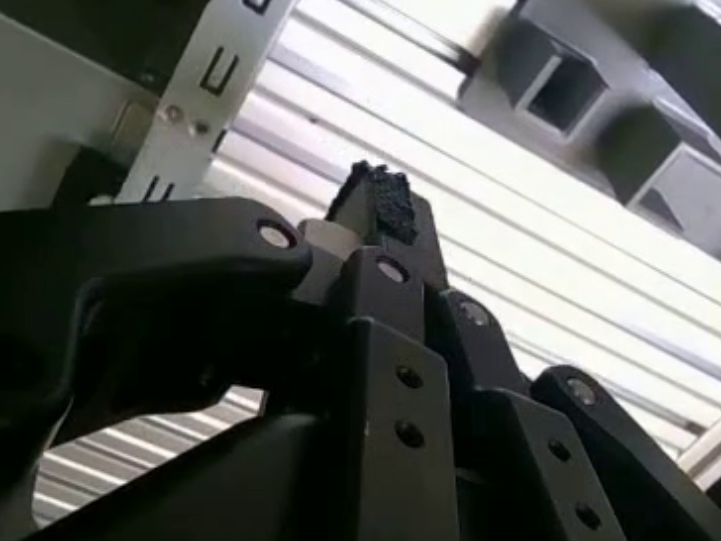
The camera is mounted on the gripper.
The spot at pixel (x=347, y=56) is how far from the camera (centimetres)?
35 centimeters
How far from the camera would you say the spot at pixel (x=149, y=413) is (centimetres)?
10 centimeters
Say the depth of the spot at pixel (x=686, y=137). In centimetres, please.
33 centimeters
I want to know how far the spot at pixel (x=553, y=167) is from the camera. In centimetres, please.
38 centimeters
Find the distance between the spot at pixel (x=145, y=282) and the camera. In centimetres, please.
9 centimeters
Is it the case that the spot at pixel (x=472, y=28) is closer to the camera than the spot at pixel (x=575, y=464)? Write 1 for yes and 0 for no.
0
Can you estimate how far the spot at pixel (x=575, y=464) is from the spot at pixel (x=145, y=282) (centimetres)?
5 centimeters
